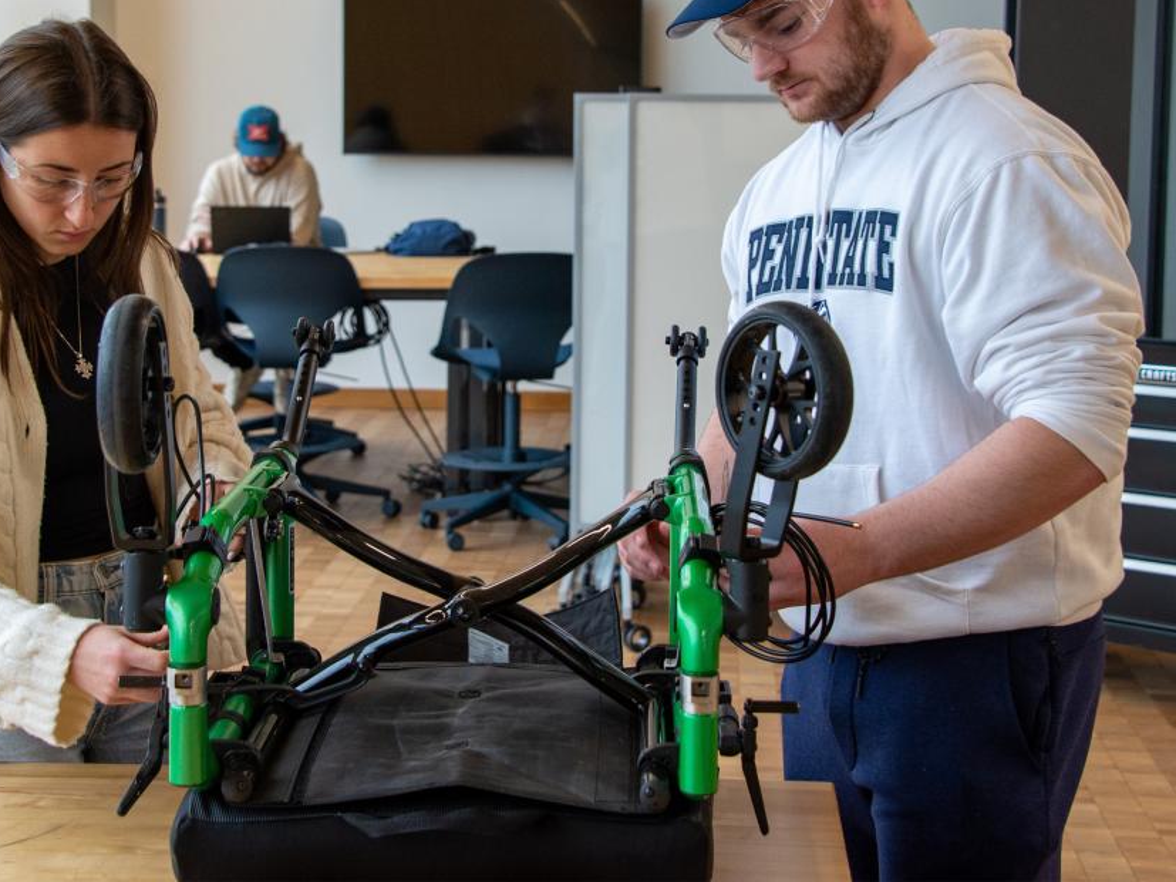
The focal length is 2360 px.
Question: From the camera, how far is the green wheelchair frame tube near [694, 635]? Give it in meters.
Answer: 2.199

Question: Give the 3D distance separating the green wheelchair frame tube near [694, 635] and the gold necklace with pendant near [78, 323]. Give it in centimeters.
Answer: 115.0

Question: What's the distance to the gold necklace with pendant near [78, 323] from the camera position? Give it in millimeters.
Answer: 3041

